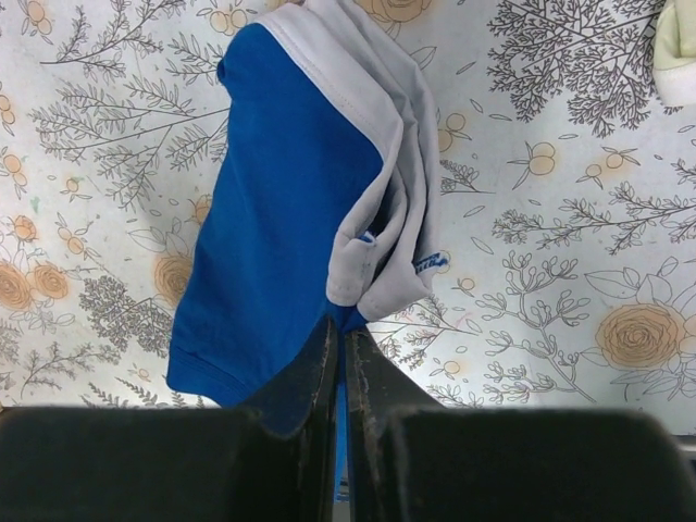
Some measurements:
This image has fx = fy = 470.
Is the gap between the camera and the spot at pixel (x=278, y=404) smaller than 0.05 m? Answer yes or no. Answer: No.
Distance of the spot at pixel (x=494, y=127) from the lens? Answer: 0.21 m.
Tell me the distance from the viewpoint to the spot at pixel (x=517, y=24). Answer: 0.20 m.
